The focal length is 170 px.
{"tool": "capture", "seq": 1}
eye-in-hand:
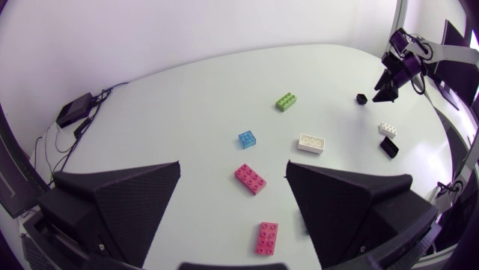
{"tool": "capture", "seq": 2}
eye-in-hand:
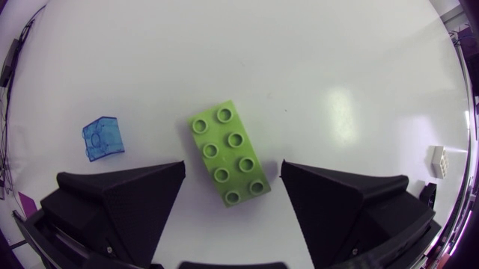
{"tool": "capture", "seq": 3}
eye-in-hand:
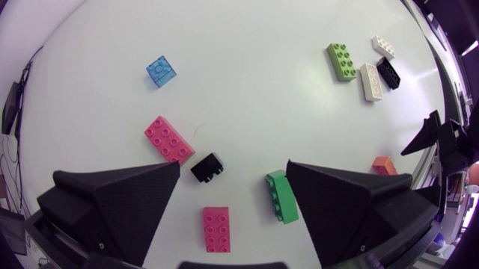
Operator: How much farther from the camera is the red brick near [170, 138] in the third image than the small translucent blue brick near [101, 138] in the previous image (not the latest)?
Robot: 8.8 cm
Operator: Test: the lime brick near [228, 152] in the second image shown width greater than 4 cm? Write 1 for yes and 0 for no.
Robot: 0
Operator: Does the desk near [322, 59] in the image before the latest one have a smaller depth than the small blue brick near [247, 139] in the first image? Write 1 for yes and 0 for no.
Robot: 1
